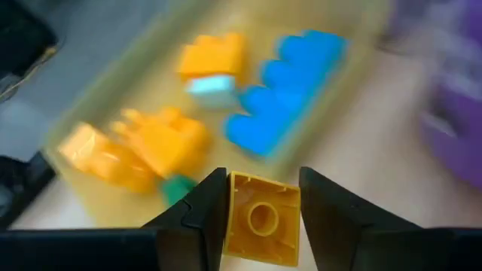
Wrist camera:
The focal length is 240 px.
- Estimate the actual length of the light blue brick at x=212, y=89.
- 4.4 cm
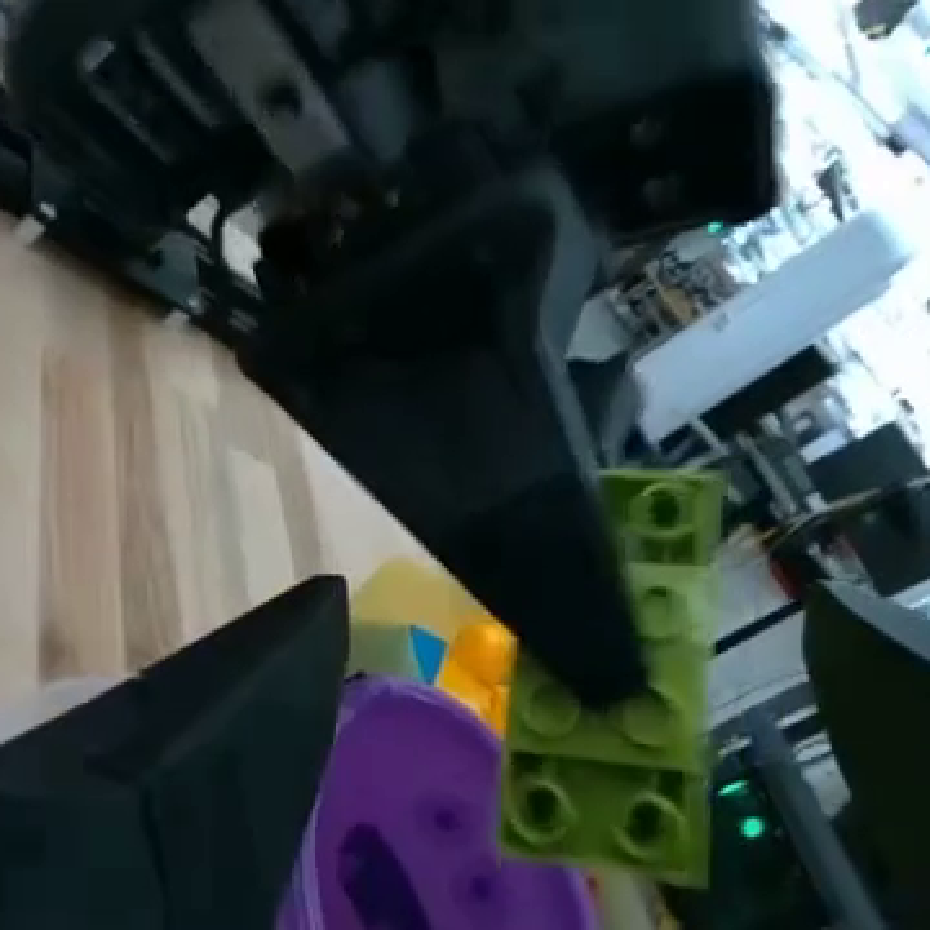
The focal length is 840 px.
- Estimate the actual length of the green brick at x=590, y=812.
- 3.1 cm
